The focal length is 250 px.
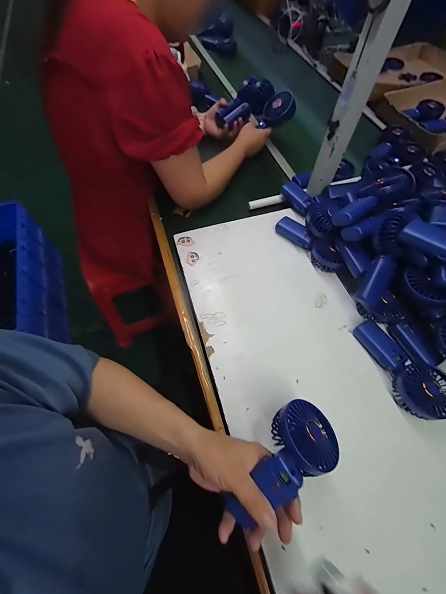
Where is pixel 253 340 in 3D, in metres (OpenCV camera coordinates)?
(0.058, 0.082, 0.483)

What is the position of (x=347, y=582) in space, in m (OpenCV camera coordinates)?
(0.115, 0.265, 0.235)

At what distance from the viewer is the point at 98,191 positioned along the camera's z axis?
2.065 feet

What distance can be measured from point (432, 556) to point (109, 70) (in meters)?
0.874

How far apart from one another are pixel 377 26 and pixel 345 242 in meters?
0.327

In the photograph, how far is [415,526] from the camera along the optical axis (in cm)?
36.5

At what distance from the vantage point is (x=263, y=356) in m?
0.469

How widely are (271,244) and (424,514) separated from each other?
52.8cm

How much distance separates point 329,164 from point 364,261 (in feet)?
0.822

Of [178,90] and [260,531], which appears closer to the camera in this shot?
[260,531]

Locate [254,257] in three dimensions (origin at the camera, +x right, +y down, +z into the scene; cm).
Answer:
(7.1, -9.0, 57.7)

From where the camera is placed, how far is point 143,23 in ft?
1.338

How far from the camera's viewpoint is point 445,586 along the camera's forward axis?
0.332 m

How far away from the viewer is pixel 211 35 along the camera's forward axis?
1359mm

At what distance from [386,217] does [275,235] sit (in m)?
0.227

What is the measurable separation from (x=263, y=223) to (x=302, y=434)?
0.475 meters

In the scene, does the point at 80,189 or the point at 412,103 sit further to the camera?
the point at 412,103

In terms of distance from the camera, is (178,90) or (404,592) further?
(178,90)

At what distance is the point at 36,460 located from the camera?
228 millimetres

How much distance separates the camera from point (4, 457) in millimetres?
204

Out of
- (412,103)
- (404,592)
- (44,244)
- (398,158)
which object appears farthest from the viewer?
(44,244)

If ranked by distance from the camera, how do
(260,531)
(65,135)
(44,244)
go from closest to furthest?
(260,531) → (65,135) → (44,244)

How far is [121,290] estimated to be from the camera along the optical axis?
0.937 metres
